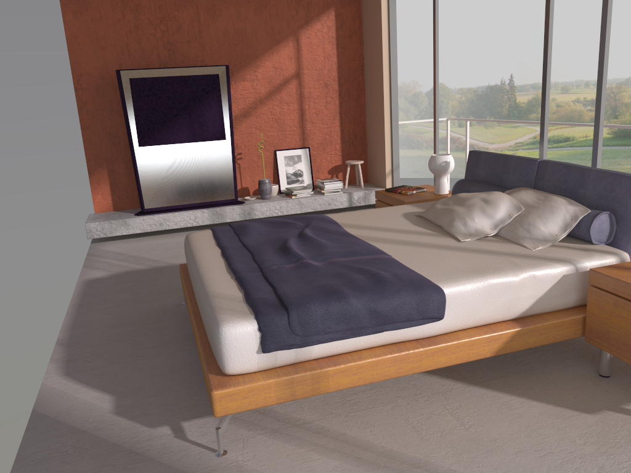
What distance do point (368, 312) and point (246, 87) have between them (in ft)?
15.9

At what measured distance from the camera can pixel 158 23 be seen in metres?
6.20

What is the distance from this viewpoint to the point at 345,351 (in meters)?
2.51

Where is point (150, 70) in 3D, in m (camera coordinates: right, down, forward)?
(-1.79, -1.80, 5.92)

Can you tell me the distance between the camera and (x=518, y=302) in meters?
2.72

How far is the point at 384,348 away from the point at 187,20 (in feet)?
16.8

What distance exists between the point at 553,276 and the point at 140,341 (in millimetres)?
2502

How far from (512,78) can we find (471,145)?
297cm

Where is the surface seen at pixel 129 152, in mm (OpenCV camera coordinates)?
(-2181, -988, 6416)

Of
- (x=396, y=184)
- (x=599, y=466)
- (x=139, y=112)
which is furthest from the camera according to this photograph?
(x=396, y=184)

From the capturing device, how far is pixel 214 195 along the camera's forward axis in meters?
6.34

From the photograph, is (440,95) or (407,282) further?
(440,95)

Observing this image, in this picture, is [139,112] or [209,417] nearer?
[209,417]

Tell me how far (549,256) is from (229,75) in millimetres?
4438

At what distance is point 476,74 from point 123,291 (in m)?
20.3

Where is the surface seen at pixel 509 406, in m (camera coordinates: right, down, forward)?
(0.91, 0.80, 2.57)

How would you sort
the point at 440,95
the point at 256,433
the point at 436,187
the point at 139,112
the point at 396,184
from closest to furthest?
the point at 256,433 < the point at 436,187 < the point at 139,112 < the point at 396,184 < the point at 440,95

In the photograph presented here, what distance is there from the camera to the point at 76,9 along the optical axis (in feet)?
19.4

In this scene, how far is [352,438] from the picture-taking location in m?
2.41

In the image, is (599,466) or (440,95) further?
(440,95)

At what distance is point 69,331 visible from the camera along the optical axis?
3762mm

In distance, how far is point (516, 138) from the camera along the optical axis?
21904 mm

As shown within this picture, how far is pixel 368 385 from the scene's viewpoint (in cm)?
284
